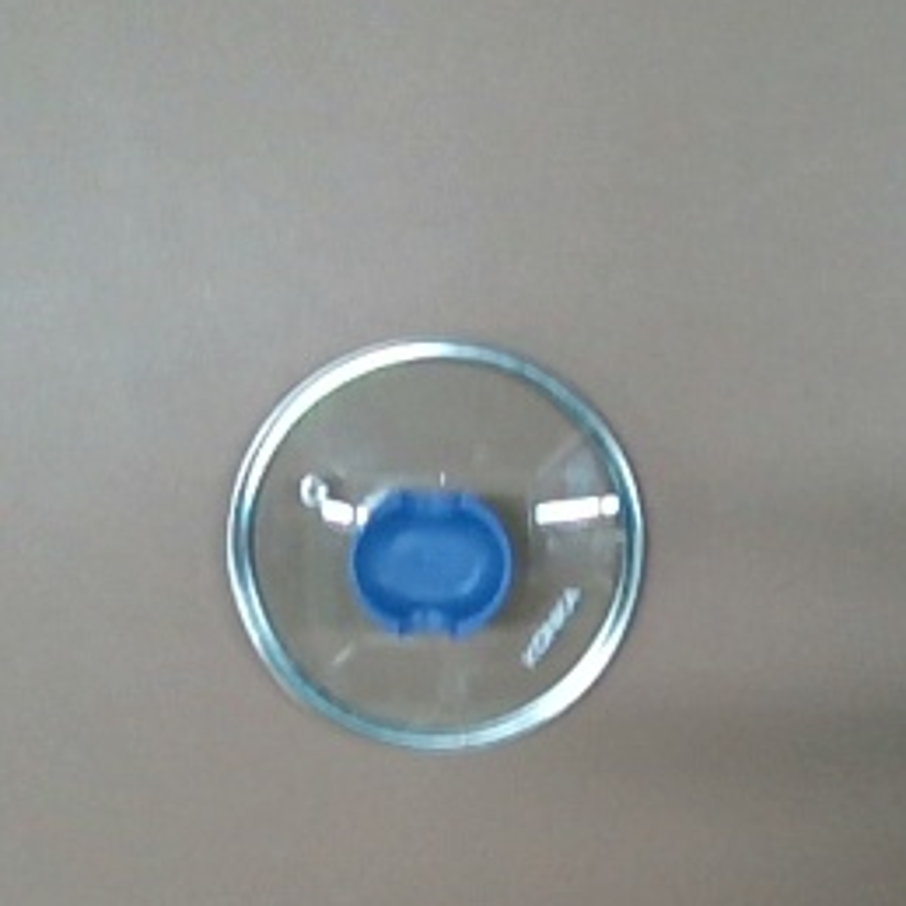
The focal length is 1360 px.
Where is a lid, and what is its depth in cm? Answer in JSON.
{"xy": [442, 547], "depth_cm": 52.2}
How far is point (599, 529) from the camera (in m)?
0.567
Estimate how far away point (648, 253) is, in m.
0.549
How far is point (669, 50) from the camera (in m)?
0.536
